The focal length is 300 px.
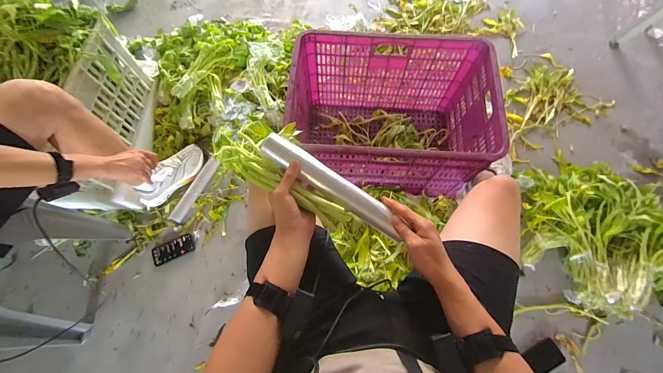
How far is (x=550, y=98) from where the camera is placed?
49.71 inches

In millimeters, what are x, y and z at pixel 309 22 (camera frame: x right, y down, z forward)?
(-109, -796, 1451)

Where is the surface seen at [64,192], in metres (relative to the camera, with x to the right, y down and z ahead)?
(-0.619, 0.015, 0.692)

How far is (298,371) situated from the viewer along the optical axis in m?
0.411

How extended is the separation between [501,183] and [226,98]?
1.045 m

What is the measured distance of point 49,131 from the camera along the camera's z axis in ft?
2.357

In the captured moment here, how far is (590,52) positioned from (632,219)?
853 millimetres

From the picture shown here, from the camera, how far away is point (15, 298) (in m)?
1.024

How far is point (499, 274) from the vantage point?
1.770ft

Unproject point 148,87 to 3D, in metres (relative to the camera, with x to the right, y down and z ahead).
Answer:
(-0.710, -0.384, 1.159)

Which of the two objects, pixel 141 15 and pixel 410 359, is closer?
pixel 410 359

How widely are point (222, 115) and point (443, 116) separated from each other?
90.2 centimetres

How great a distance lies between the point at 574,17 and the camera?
1434 millimetres

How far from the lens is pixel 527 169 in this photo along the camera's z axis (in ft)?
3.769

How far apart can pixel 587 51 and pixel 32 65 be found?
2.122m

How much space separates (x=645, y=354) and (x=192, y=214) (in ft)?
5.243

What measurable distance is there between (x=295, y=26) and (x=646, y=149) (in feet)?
5.237

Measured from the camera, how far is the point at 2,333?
0.801 m

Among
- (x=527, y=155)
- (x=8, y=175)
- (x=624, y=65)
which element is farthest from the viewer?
(x=624, y=65)

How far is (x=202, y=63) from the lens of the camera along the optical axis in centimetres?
122.5

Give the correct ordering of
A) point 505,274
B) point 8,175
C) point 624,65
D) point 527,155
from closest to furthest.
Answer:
point 505,274, point 8,175, point 527,155, point 624,65

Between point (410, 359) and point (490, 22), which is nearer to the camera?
point (410, 359)
